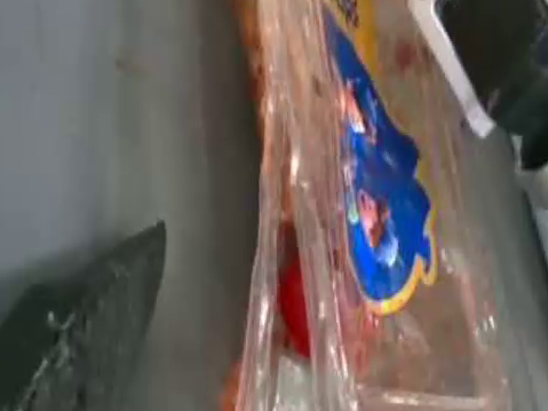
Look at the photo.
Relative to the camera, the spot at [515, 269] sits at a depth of 311 millimetres.
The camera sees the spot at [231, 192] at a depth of 162 millimetres.
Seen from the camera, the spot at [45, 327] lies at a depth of 91 millimetres.
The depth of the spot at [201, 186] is 156 millimetres.
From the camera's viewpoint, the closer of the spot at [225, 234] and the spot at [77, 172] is the spot at [77, 172].
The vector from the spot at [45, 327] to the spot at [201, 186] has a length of 69 millimetres.
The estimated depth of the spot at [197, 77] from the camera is 168 millimetres.
